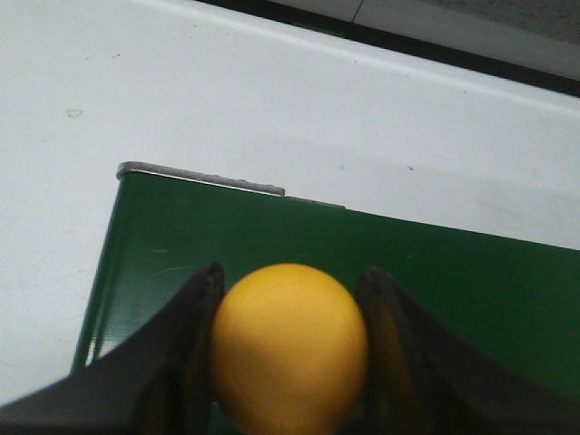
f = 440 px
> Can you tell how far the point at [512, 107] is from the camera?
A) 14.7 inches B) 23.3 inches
A) 14.7 inches
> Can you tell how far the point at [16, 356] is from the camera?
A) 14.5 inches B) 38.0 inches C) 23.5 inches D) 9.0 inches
D) 9.0 inches
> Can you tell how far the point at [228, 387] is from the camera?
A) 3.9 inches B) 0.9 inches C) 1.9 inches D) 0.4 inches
A) 3.9 inches
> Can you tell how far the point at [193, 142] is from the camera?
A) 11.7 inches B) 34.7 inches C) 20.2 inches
A) 11.7 inches
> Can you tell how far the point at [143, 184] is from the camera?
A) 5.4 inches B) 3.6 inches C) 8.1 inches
C) 8.1 inches
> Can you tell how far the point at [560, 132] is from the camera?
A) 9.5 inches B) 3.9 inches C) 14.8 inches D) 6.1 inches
C) 14.8 inches
